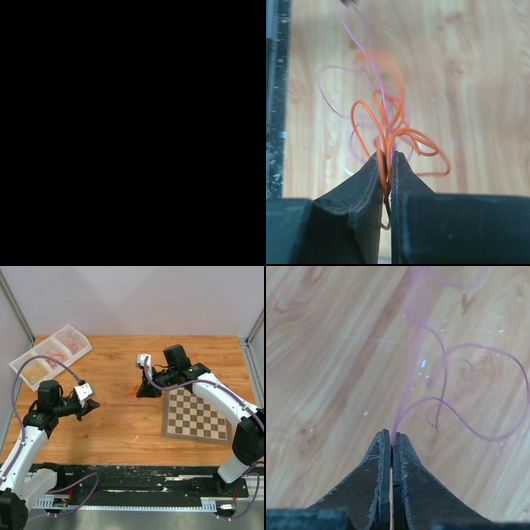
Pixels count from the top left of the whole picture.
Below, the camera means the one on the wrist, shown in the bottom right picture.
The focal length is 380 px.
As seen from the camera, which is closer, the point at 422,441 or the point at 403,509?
the point at 403,509

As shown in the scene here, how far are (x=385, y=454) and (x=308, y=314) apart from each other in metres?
0.291

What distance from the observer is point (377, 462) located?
4.26 inches

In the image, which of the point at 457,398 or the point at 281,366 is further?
the point at 281,366

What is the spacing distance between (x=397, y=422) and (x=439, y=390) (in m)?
0.048

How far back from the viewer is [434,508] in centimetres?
7.7

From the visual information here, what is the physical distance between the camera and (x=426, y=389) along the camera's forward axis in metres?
0.340

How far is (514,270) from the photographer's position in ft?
1.211

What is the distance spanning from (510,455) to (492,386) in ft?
0.207

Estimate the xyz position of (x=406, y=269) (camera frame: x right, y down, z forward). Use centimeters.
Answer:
(0.9, -13.1, 38.1)

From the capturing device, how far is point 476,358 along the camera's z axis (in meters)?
0.345

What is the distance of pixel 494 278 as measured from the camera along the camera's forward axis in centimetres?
36.8

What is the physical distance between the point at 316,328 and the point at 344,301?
0.128ft

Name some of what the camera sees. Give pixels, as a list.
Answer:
- hair-fine pink strand (398, 422)

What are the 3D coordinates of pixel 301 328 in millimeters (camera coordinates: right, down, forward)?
(-95, -69, 370)

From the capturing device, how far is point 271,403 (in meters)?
0.349

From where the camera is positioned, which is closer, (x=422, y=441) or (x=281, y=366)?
(x=422, y=441)

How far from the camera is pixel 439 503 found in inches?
3.17
